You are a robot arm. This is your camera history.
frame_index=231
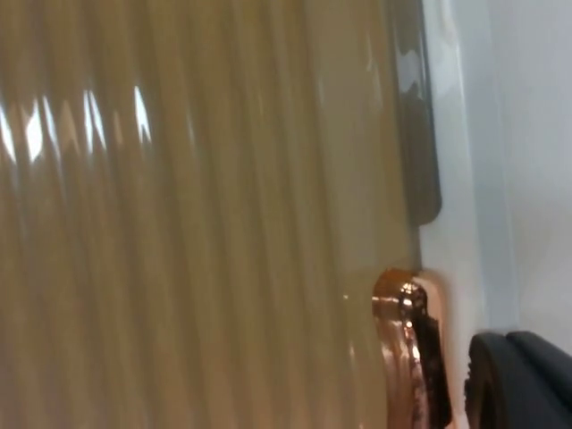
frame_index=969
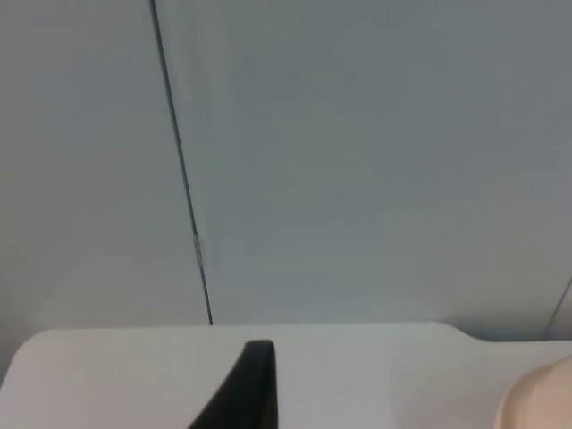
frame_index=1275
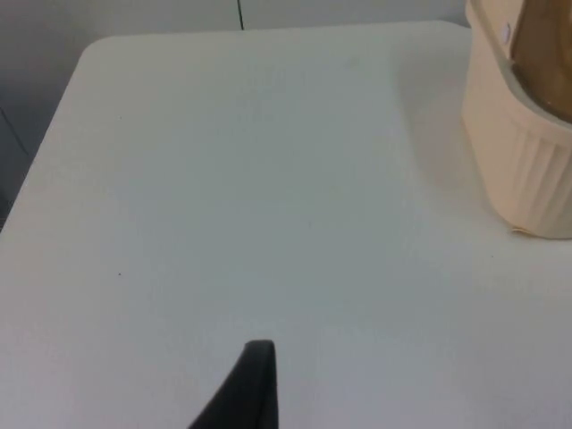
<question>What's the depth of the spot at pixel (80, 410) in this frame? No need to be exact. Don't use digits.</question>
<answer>three hundred ninety-three millimetres</answer>
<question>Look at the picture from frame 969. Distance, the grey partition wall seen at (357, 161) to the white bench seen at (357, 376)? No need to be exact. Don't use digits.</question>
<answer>two hundred thirty-eight millimetres</answer>
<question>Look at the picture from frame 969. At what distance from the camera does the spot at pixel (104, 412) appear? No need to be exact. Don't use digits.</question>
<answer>five hundred forty-seven millimetres</answer>
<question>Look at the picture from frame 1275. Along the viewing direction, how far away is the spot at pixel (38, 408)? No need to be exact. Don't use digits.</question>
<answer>three hundred ninety-six millimetres</answer>
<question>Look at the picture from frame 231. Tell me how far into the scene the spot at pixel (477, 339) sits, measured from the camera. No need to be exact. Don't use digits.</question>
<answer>one hundred sixteen millimetres</answer>
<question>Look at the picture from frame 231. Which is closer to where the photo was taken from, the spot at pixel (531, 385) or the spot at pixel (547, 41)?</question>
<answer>the spot at pixel (531, 385)</answer>
